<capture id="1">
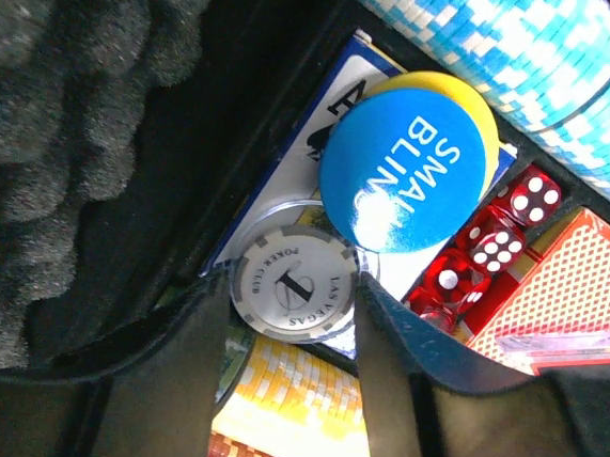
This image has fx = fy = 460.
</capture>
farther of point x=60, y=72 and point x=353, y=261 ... Point x=353, y=261
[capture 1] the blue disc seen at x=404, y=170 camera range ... 5.2 in
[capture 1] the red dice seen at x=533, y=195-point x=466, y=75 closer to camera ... Point x=466, y=75
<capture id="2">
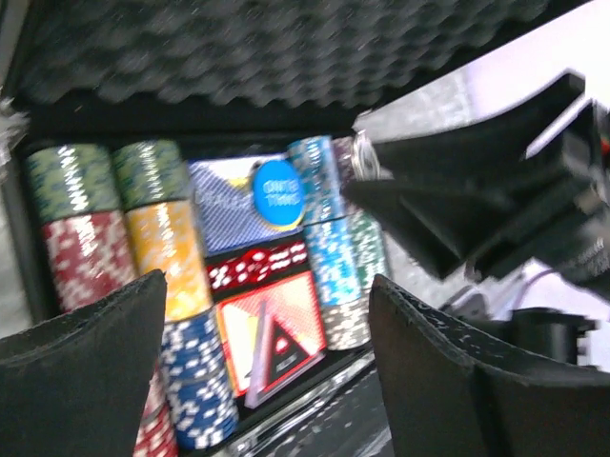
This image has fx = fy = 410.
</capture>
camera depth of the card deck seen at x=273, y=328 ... 11.6 in
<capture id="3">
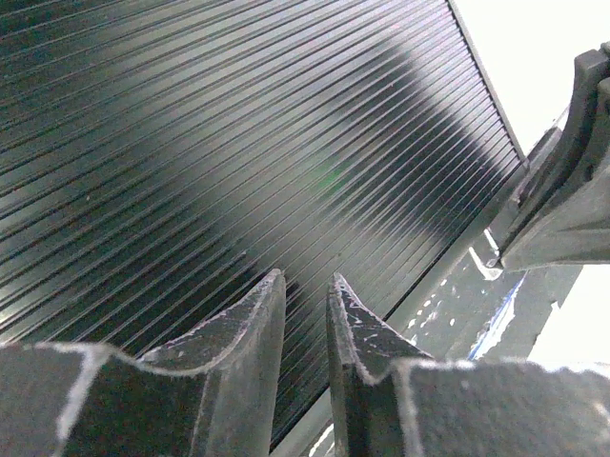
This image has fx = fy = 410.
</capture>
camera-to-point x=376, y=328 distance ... 3.6 in
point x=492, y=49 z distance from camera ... 13.9 in
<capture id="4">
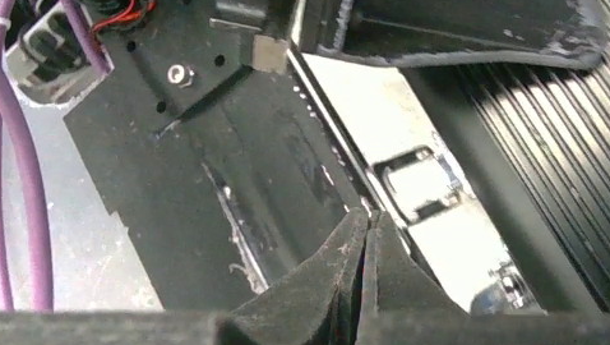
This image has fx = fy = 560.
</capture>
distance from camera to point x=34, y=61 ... 12.5 in
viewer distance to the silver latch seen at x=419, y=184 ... 9.5 in
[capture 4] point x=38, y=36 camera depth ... 12.3 in
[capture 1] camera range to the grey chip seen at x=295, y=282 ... 5.7 in
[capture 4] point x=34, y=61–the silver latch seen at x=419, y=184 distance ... 8.6 in
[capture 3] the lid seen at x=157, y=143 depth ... 5.4 in
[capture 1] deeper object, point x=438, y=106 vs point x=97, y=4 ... Point x=438, y=106
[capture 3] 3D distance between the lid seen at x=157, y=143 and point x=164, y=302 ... 2.1 in
